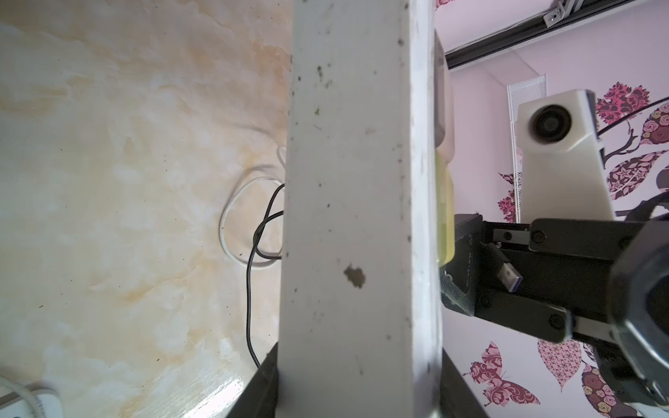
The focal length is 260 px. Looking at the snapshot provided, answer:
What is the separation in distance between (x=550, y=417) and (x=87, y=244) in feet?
3.311

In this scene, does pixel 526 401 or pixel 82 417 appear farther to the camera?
pixel 526 401

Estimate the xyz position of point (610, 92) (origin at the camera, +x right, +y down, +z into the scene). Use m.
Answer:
(0.611, -0.240, 0.532)

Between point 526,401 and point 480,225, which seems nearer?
point 480,225

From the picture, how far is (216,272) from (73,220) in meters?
0.107

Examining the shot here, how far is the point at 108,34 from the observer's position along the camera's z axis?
0.206 meters

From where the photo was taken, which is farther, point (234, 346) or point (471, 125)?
point (471, 125)

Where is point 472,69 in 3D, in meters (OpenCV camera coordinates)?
(0.377, -0.352, 0.680)

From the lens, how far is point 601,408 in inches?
23.40

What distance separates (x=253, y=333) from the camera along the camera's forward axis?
28.2 cm

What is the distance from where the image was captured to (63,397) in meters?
0.169

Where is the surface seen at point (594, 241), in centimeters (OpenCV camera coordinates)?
(14.5, 1.7, 13.5)

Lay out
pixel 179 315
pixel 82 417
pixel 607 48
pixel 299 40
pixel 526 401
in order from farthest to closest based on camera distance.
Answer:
pixel 526 401 → pixel 607 48 → pixel 179 315 → pixel 82 417 → pixel 299 40

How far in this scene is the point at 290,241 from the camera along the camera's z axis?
0.235ft

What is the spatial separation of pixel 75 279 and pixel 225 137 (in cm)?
16.1

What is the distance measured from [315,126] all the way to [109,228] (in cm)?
20.0

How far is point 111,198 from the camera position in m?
0.197

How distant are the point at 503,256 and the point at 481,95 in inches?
25.71

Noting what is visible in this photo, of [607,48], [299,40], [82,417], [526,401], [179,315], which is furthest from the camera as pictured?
[526,401]

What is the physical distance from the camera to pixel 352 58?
0.221ft

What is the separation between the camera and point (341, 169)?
0.216ft

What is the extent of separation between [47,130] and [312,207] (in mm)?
209

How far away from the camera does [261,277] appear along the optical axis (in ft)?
0.981
